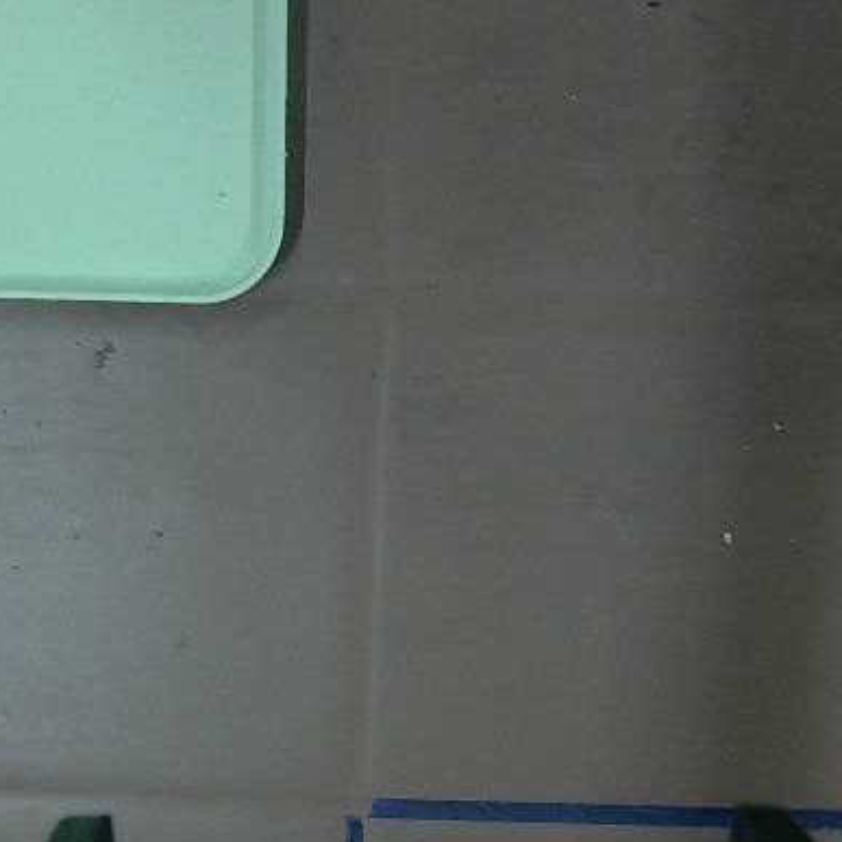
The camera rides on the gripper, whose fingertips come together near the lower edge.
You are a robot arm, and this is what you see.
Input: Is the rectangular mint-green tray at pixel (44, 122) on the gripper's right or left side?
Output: Left, as far as I can tell.
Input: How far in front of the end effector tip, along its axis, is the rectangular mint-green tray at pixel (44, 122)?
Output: Around 0.271 m forward.
